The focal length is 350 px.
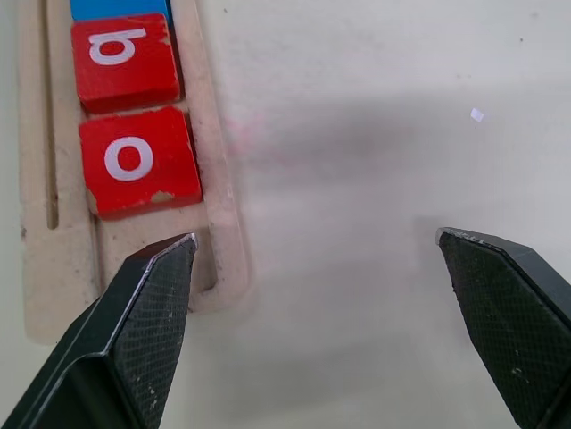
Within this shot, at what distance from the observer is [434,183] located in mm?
120

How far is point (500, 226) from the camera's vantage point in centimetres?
11.7

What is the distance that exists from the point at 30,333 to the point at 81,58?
8.3 cm

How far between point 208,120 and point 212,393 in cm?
8.3

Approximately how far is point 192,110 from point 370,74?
6.7 centimetres

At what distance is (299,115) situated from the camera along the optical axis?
122mm

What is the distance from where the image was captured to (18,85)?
11.0cm

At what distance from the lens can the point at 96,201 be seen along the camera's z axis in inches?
3.98

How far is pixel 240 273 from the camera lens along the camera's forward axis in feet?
0.34

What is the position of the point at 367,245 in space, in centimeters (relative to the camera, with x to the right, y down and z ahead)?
(2.7, 1.0, 11.1)

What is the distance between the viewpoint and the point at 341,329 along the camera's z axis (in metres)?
0.10

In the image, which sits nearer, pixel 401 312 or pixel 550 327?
pixel 550 327

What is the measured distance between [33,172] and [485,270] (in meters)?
0.12

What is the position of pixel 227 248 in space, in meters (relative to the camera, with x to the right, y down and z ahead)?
(-0.016, 0.010, 0.104)

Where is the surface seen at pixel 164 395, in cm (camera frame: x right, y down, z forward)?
(-2.4, 3.8, 7.2)

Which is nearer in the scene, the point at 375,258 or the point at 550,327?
the point at 550,327

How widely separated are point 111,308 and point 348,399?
69 millimetres

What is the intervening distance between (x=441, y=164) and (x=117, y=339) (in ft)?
0.37

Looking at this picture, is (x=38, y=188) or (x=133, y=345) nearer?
(x=133, y=345)

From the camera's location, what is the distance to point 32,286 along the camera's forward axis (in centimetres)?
9.5

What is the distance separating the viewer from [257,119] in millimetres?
120
